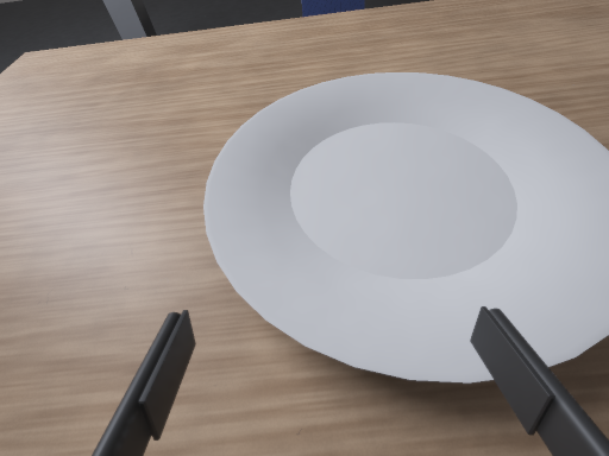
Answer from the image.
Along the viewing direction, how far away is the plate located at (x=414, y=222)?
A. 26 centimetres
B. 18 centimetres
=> B
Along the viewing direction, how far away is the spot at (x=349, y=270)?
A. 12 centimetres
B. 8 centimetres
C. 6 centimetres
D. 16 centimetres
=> D
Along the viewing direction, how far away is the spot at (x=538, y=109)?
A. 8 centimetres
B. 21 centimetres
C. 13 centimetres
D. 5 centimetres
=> B
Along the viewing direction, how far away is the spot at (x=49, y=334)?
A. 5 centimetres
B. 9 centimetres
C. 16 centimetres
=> C
